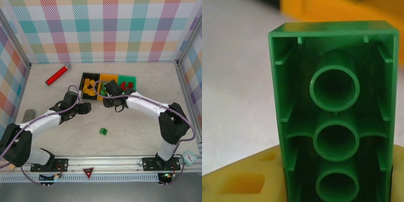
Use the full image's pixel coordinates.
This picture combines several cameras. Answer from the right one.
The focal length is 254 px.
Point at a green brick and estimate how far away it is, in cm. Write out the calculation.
Position in the image: (336, 101)
Opposite edges: (277, 119), (394, 119)
Span in the image = 394 - 277 = 117 px
Actual span ≈ 3.2 cm
Distance = focal length · actual span / span in the image = 254 · 3.2 / 117 = 6.9 cm
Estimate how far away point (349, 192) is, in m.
0.077
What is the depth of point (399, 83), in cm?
18.6
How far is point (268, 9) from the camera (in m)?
0.208
